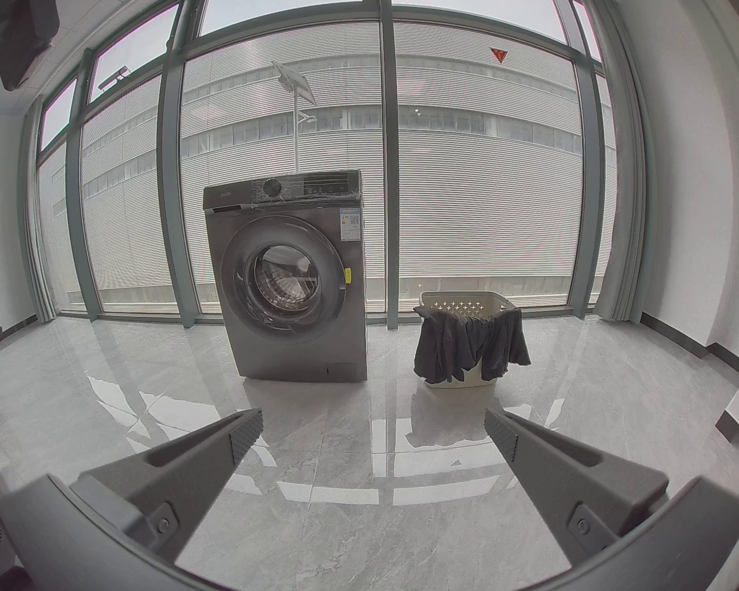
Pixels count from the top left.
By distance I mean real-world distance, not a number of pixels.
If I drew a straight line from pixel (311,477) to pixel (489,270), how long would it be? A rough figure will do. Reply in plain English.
Roughly 1.5 m.
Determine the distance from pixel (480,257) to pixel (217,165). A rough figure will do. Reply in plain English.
It comes to 1.8 m.
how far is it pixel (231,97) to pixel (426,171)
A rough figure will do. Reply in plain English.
About 1.4 m.
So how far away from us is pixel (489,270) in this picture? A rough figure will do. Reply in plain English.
Its depth is about 1.5 m.
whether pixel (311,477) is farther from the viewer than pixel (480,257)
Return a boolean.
false
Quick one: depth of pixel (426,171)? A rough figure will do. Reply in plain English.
The depth is 1.3 m.
